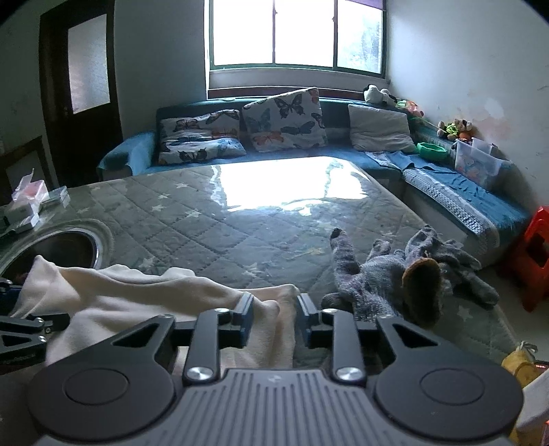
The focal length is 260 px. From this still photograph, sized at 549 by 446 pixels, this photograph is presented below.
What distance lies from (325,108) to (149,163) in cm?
143.3

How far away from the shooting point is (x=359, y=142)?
1.88 meters

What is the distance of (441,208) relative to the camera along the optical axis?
4.025 ft

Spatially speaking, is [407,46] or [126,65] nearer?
[126,65]

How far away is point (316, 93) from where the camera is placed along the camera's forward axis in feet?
5.80

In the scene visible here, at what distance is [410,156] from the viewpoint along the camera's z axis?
1708mm

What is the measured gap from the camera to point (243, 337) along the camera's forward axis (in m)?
0.09

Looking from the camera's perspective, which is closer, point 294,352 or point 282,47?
point 294,352

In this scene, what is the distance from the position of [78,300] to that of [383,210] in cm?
42.8

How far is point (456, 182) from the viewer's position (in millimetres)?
1348

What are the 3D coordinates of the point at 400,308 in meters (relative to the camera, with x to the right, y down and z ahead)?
(0.107, 0.060, 0.193)

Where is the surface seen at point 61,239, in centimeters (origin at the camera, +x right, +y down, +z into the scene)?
(-36.8, 0.2, 32.4)

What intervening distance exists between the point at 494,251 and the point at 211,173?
1426 mm

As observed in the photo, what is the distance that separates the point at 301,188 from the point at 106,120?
2.34m

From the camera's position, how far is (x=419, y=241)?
0.27 meters

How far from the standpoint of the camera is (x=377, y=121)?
187.4cm

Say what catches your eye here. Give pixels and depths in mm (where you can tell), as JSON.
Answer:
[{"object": "red stool", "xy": [535, 254]}, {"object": "grey knitted garment", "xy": [405, 274], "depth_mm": 195}]

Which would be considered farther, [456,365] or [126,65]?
[126,65]
